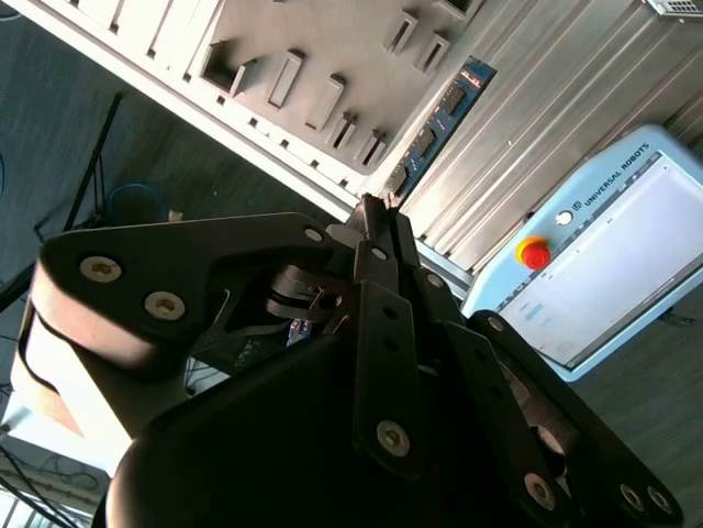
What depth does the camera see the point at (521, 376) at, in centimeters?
11.0 cm
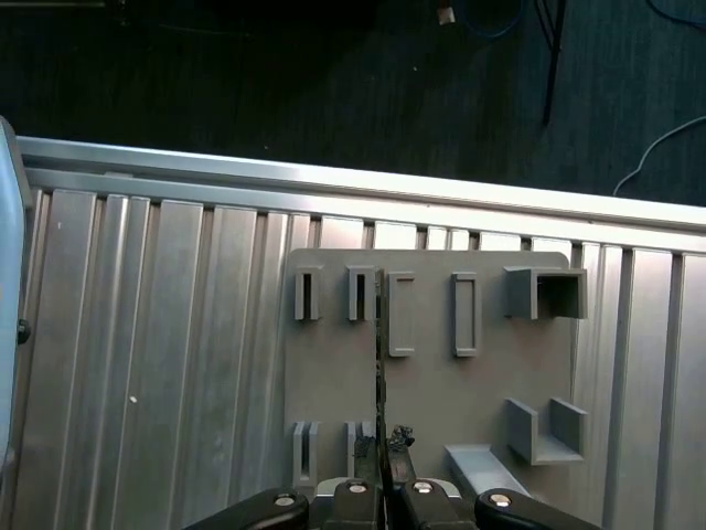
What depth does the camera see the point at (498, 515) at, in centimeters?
10.2 cm
